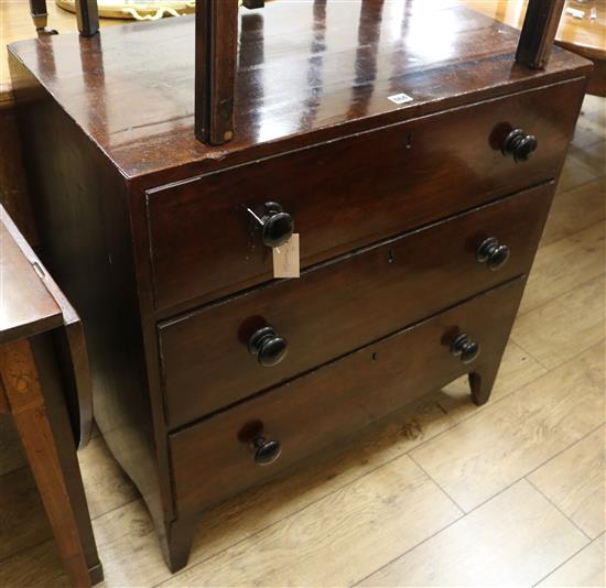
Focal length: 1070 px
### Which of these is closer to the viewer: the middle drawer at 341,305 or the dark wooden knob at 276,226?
the dark wooden knob

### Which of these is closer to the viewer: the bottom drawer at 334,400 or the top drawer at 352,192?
the top drawer

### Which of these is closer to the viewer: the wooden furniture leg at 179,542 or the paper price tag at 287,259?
the paper price tag

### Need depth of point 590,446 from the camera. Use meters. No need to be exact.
around 2.44m

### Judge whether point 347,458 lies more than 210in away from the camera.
no

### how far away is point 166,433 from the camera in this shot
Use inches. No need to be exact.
around 72in

